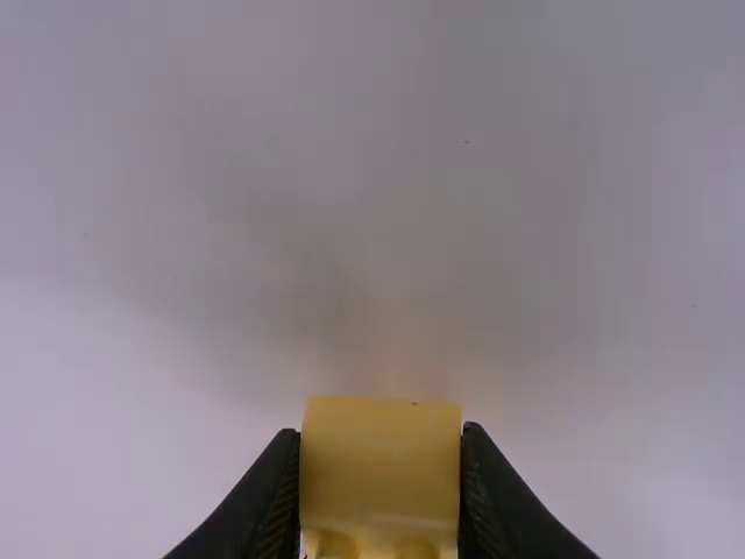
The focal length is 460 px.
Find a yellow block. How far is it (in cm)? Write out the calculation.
Position in the image: (378, 459)
Edge pixels: (300, 478), (459, 478)
Size in pixels = 459 - 300 = 159 px
Actual size ≈ 3.0 cm
Depth = focal length * actual size / size in pixels = 460 * 3.0 / 159 = 8.7 cm
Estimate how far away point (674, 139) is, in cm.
8.0
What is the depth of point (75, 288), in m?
0.121
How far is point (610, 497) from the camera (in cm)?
13.8
